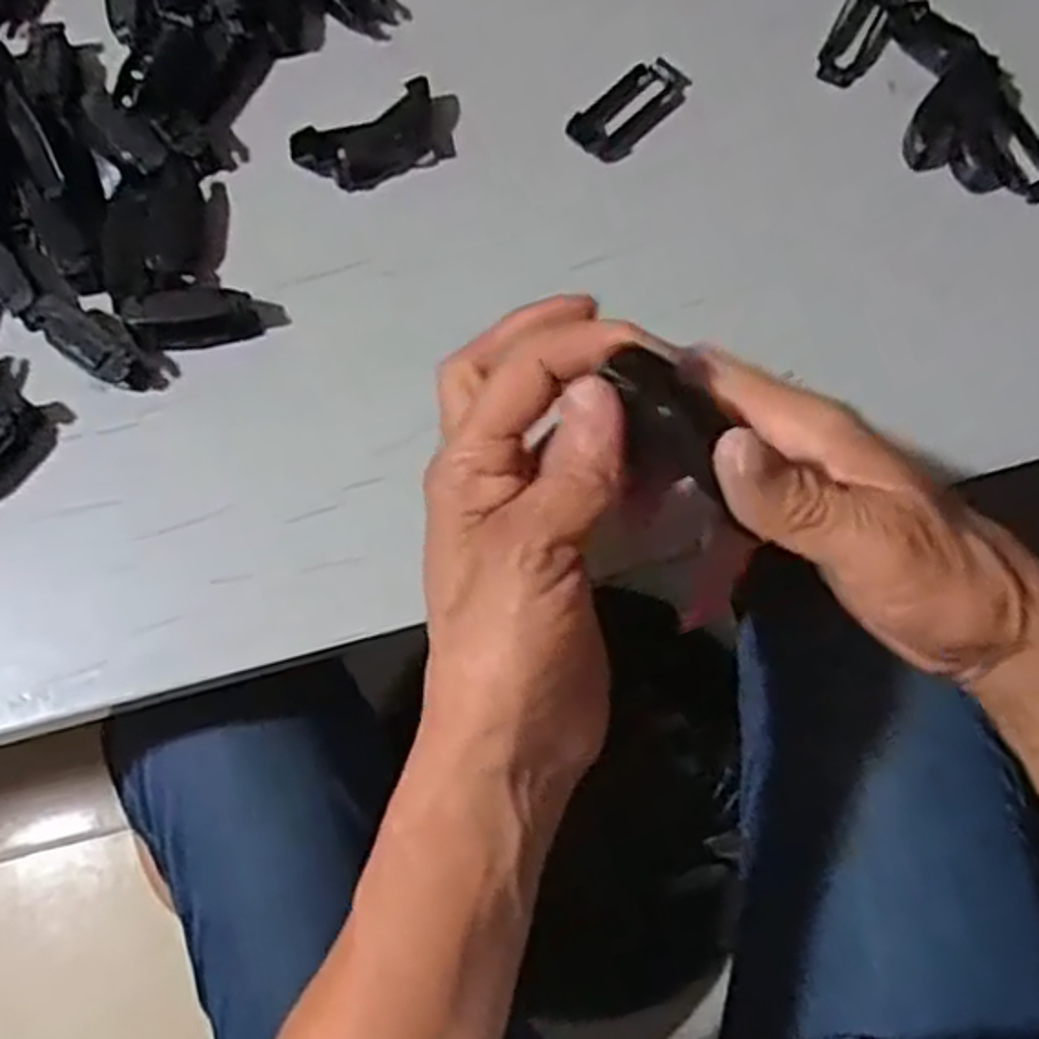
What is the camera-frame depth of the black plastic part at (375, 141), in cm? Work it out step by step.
Edge pixels: (300, 167), (456, 97)
Physical size parallel to the image plane ~ 7.0 cm
Size in the image = sqrt((456 - 300)**2 + (167 - 97)**2) = 171 px
Focal length ~ 1050 px
Depth = focal length * physical size / size in the image = 1050 * 7.0 / 171 = 43.0 cm
